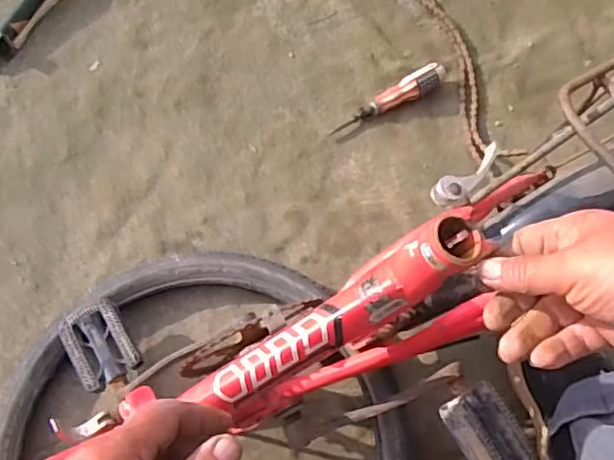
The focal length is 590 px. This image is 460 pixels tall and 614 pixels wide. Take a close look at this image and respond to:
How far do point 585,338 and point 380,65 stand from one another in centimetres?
57.8

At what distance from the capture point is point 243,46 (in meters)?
0.877

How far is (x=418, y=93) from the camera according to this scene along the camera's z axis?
82.9 centimetres

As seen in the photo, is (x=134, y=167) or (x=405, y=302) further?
(x=134, y=167)

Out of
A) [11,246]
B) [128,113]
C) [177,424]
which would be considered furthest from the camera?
[128,113]

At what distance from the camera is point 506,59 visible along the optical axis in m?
0.866

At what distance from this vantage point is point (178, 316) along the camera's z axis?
0.730 meters

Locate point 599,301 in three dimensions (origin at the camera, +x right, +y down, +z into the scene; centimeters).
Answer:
(15.4, 3.7, 32.5)

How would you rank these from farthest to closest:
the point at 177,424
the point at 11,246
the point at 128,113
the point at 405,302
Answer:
1. the point at 128,113
2. the point at 11,246
3. the point at 405,302
4. the point at 177,424

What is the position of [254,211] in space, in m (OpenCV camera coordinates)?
(-0.071, -0.025, 0.785)

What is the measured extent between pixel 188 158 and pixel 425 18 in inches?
16.22

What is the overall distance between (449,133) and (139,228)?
1.449 feet

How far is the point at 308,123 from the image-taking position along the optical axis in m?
0.831

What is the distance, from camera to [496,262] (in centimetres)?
37.6

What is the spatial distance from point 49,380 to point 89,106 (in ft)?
1.266

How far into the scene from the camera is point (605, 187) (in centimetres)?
49.5

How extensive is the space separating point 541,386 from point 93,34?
2.526ft

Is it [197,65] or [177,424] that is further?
[197,65]

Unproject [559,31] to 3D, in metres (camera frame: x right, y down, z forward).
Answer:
(0.369, -0.293, 0.887)

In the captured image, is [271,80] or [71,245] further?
[271,80]

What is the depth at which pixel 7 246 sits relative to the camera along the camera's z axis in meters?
0.751

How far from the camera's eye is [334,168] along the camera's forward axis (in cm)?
80.6

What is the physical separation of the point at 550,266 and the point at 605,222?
0.038m
